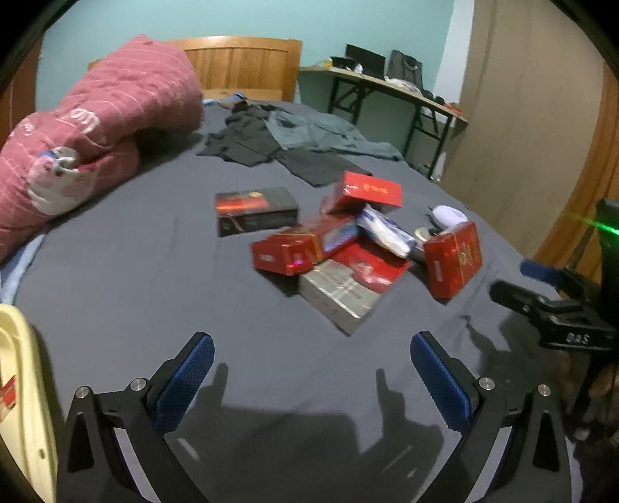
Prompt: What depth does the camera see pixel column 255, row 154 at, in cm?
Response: 39.7

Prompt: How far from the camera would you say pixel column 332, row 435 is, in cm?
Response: 11.6

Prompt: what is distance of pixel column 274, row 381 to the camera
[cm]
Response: 13.9

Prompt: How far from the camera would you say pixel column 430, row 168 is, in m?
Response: 1.750

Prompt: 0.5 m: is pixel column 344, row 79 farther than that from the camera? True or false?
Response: true

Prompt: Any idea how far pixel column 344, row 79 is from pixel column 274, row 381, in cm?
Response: 178.3

